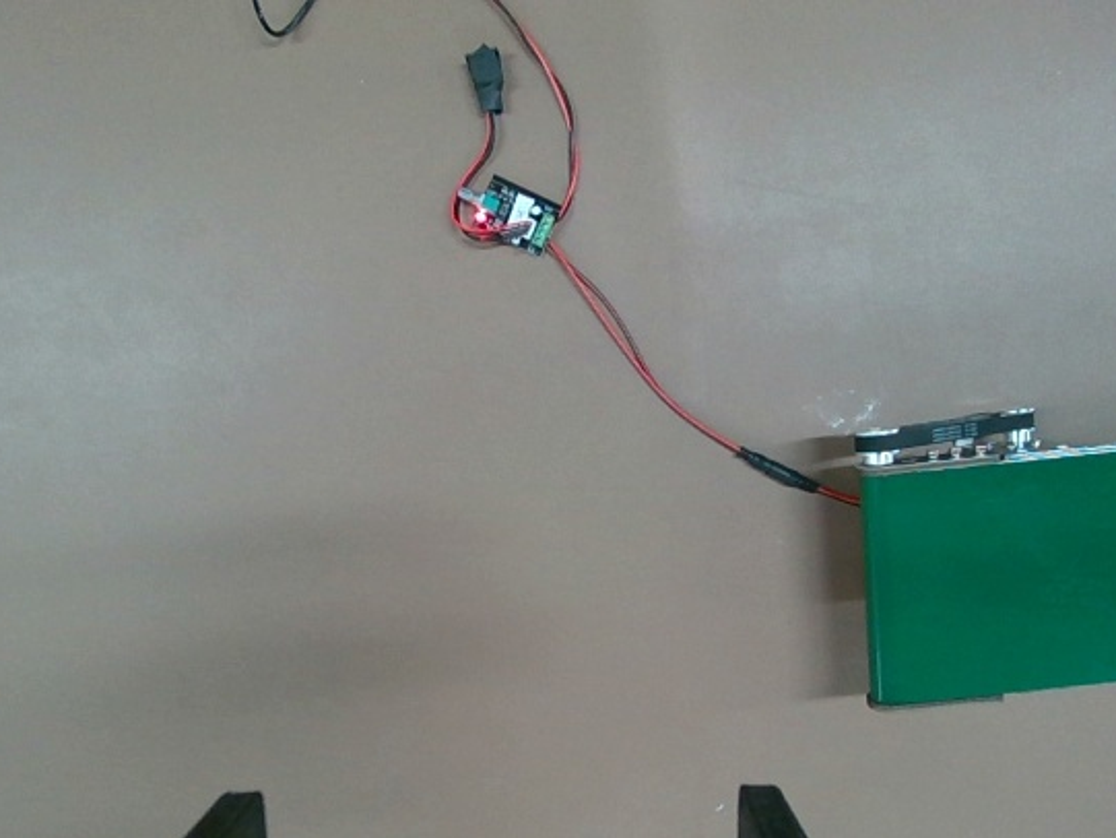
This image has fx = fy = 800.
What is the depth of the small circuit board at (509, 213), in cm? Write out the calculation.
Physical size ~ 5.1 cm
Endpoints: (481, 200), (552, 232)
Apparent size = sqrt((552 - 481)**2 + (232 - 200)**2) = 78 px
Distance from the camera = focal length * physical size / apparent size = 800 * 5.1 / 78 = 52.3 cm
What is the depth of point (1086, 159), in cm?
51.2
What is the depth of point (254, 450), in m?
0.557
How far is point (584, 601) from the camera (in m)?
0.571
